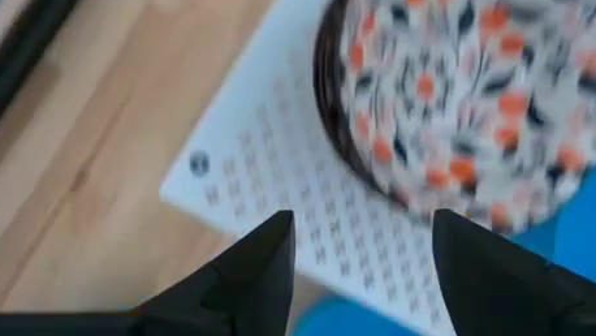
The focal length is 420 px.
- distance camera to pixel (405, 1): 16.3cm.
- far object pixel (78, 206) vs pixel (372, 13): Pixel (78, 206).
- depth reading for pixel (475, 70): 17.5cm.
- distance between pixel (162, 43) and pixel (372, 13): 22.5cm.
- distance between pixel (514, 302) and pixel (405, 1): 13.1cm.
